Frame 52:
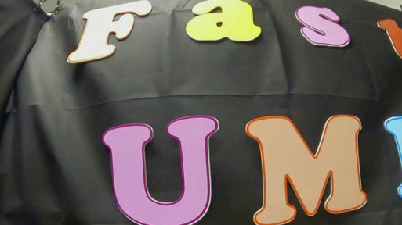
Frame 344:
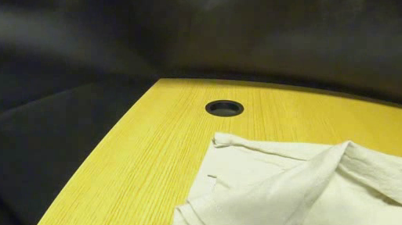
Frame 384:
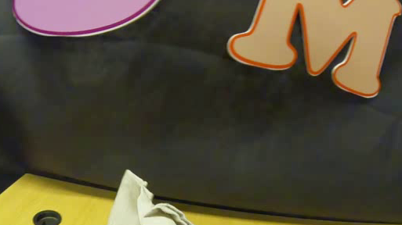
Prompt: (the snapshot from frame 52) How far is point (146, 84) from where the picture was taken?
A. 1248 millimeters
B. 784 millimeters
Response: B

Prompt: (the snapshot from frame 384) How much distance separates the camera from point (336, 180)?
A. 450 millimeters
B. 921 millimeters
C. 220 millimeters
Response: A

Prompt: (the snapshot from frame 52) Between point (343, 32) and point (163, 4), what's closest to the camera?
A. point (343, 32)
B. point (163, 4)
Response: A

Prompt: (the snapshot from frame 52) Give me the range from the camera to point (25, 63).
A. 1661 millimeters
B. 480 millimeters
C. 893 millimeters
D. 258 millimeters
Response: C

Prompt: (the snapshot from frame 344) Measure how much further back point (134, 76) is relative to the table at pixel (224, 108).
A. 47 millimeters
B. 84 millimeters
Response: B

